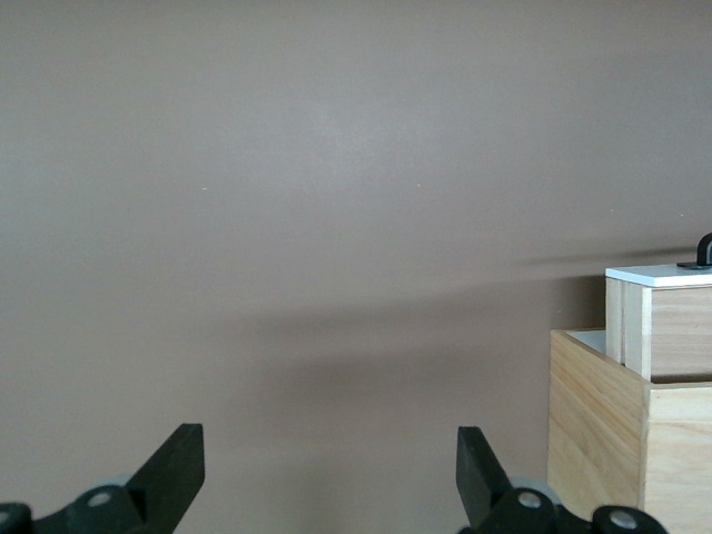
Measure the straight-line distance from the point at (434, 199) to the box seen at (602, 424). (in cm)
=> 32
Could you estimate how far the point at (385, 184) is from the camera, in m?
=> 0.56
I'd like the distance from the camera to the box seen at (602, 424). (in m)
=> 0.46
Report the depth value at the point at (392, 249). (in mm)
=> 570
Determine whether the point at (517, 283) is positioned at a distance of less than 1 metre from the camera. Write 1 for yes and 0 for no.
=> 1
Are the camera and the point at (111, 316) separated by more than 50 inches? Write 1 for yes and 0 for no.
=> 0
